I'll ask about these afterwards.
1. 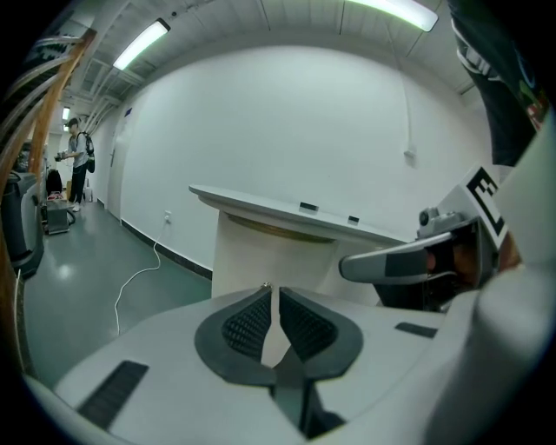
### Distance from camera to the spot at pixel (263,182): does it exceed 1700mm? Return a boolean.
false

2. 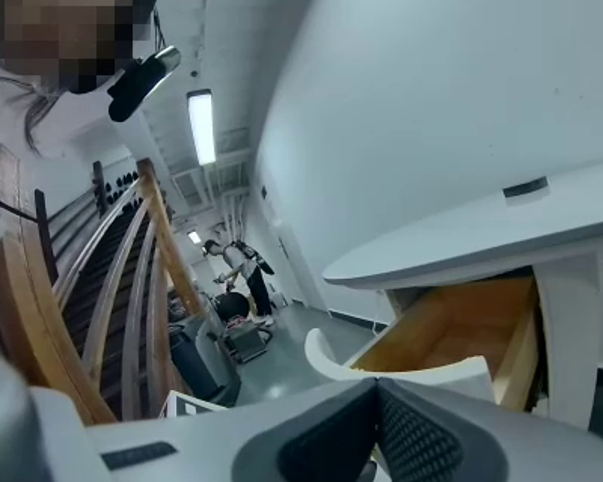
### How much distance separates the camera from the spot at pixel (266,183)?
2992mm

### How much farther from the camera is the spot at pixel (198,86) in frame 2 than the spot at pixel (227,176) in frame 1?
1138mm

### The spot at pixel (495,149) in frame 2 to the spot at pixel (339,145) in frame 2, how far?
907mm

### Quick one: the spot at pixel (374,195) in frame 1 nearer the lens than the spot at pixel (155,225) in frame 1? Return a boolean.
true

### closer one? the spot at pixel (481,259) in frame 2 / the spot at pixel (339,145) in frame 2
the spot at pixel (481,259) in frame 2

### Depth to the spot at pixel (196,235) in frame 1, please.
994mm

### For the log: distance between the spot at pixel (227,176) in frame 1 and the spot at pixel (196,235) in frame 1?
553mm

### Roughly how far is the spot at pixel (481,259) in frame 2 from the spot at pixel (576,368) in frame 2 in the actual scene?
251mm

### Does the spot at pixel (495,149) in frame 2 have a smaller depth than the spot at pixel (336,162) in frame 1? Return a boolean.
true

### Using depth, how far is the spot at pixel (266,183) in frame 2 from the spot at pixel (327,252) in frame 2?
1463mm

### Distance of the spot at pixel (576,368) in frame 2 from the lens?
115mm

